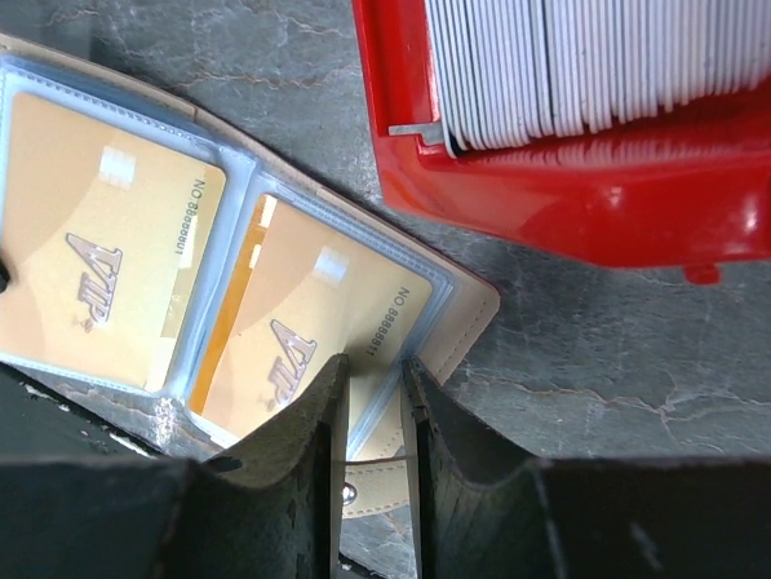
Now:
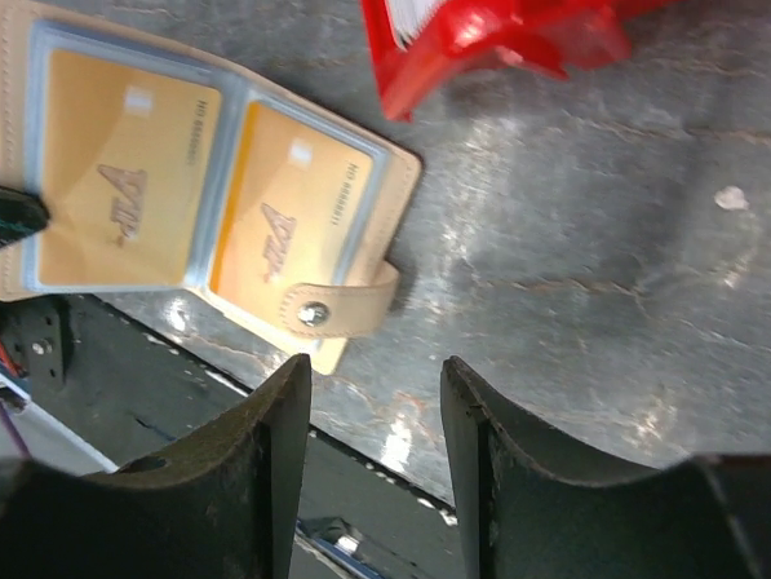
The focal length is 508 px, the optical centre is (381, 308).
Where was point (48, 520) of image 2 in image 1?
on the gripper
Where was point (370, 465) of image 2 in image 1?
hidden
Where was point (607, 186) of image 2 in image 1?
[648, 293]
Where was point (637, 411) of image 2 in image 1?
hidden
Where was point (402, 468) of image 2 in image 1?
[361, 555]
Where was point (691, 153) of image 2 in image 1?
[758, 270]
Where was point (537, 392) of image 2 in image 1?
hidden
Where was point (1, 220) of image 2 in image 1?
moved
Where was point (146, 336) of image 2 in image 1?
[24, 386]
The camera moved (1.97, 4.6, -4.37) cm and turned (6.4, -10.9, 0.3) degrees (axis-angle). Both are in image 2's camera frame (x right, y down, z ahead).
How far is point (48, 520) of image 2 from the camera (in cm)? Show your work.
In image 1: it moves with the camera, so can't triangulate
Estimated depth ≈ 3.6 cm
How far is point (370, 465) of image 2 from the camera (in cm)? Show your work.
In image 1: hidden, so can't triangulate
Estimated depth ≈ 23.5 cm
